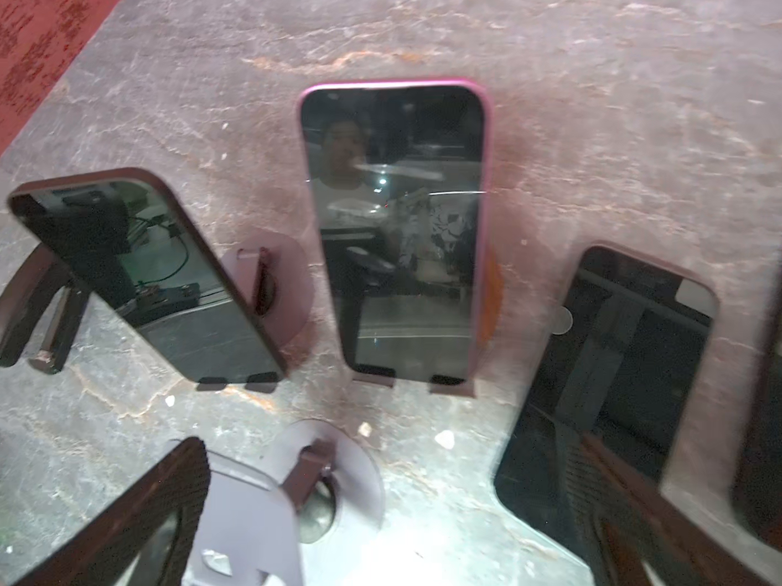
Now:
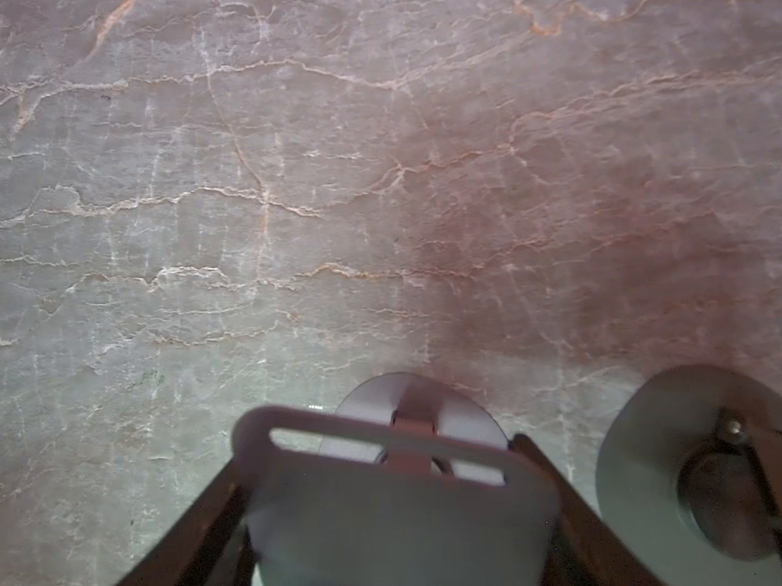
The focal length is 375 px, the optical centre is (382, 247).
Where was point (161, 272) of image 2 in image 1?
[629, 6]
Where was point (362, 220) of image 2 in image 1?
out of view
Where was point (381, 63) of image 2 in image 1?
out of view
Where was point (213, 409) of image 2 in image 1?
[663, 88]
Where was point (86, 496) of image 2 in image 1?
[553, 118]
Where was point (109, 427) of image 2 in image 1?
[575, 84]
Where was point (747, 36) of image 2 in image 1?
out of view
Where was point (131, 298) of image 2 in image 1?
[602, 16]
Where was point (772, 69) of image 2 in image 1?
out of view
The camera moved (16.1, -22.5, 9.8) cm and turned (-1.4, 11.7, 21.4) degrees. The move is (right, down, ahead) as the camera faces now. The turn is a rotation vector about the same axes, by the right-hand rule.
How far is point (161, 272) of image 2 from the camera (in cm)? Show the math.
Match in image 1: (629, 6)
Lens distortion: small, but non-square pixels can throw off triangulation
Estimated depth ~ 19.0 cm
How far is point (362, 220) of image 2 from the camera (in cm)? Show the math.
Match in image 1: out of view, so can't triangulate
Estimated depth ~ 18.0 cm
